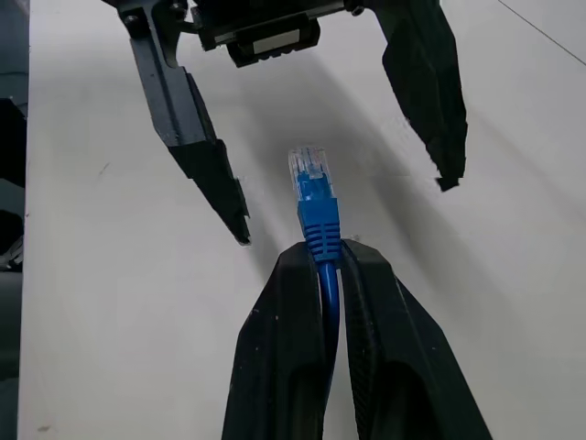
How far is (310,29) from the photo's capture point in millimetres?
132

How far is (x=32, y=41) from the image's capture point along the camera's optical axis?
27.1cm

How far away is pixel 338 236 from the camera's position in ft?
0.317

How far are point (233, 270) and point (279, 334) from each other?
4.50 inches

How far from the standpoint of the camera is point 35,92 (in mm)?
246

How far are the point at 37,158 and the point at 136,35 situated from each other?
0.152 metres

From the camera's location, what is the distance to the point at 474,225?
0.627ft

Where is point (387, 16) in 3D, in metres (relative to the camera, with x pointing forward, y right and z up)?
(0.123, 0.034, 0.070)

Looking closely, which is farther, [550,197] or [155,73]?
[550,197]

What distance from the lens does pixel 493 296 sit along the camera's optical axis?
172 millimetres

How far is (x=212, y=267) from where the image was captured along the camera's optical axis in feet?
0.574

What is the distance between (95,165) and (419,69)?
183 mm

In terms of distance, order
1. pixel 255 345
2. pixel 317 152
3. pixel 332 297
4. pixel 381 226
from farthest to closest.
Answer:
pixel 381 226, pixel 317 152, pixel 332 297, pixel 255 345

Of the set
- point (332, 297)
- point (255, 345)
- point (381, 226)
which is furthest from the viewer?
point (381, 226)

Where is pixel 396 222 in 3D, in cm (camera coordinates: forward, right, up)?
(19.2, 5.7, -0.1)

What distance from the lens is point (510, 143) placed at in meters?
0.221

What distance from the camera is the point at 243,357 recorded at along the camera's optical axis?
0.204 feet

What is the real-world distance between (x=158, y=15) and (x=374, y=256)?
0.319ft

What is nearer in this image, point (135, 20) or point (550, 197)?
point (135, 20)

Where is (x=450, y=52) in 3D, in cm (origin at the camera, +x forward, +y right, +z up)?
(10.7, 4.8, 5.0)

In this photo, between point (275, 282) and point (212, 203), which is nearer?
point (275, 282)

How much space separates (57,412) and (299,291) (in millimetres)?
137

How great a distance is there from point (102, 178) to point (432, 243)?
0.610 feet
